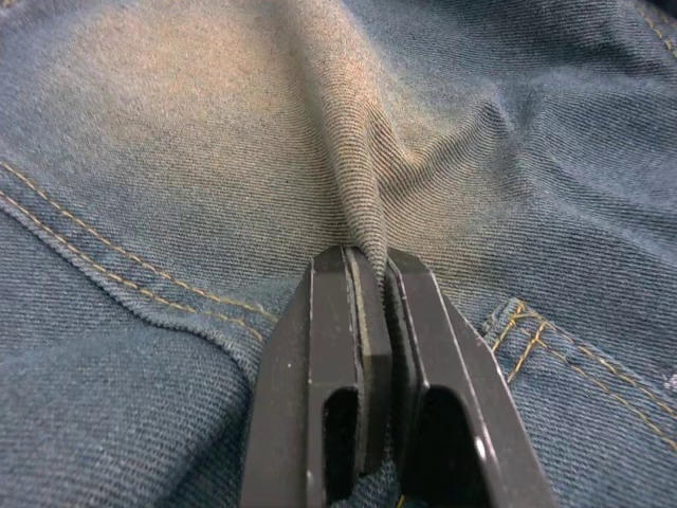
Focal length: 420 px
1. How much extra distance from the camera does pixel [489, 111] have compared with pixel [617, 449], in centimetres? Round it. Don't use digits.
five centimetres
2. What's the depth to pixel [201, 314], in centimetres? Round it. Don't use digits.
eight centimetres
3. Which of the two, pixel [371, 189] or pixel [178, 461], is further from the camera?
pixel [371, 189]
4. From where this photo was taken, how far away is pixel [567, 356], in centimetres? Round it. Don't use digits.
nine centimetres
